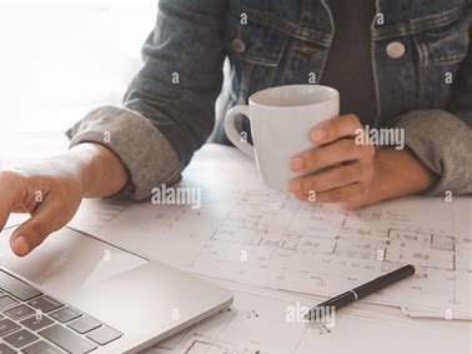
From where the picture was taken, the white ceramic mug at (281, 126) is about 115.4 centimetres away.
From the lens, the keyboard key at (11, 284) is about 105.4 centimetres away.
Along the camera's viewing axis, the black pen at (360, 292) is 104.1 centimetres out.
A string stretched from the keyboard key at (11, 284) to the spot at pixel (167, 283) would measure 14.9 centimetres.
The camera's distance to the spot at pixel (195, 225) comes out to 122.1 centimetres.
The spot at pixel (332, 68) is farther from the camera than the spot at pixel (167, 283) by 34.0 centimetres.
